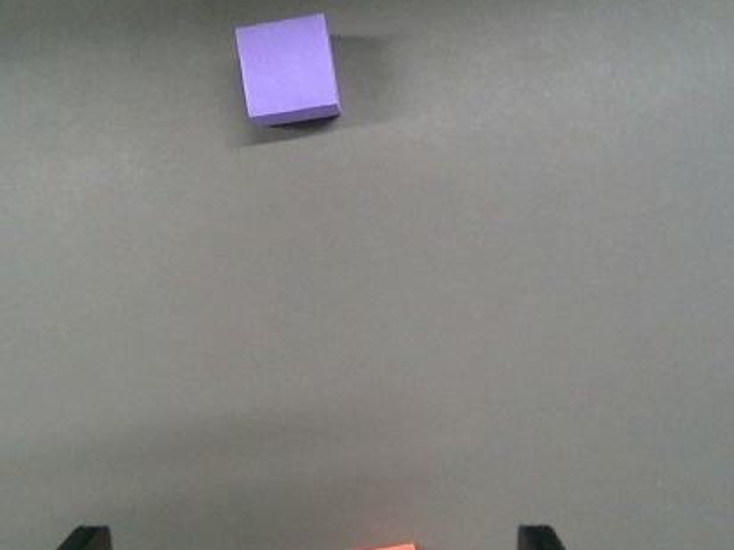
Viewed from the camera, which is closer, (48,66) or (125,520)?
(48,66)

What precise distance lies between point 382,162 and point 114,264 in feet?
0.739

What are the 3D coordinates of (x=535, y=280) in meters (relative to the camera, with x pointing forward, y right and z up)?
(0.539, 0.130, -0.005)

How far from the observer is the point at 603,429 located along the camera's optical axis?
0.551m

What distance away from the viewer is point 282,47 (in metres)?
0.471

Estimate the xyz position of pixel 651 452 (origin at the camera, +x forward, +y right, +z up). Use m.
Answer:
(0.552, 0.228, -0.143)

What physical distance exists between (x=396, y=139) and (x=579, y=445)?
0.930ft

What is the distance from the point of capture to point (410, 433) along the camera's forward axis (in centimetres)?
55.4

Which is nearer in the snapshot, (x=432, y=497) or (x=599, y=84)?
(x=599, y=84)

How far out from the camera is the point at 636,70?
1.709ft

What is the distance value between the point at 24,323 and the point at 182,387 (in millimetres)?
139

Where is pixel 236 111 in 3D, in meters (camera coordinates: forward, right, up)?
(0.528, -0.100, 0.125)

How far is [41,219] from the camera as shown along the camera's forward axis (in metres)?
0.539

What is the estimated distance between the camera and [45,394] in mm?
555

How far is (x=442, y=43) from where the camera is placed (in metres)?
0.521

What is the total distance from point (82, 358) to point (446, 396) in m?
0.296

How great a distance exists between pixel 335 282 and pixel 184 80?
192 millimetres

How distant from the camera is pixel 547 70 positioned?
20.55 inches

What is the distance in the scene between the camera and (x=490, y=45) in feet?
1.708

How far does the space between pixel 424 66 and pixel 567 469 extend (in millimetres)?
336
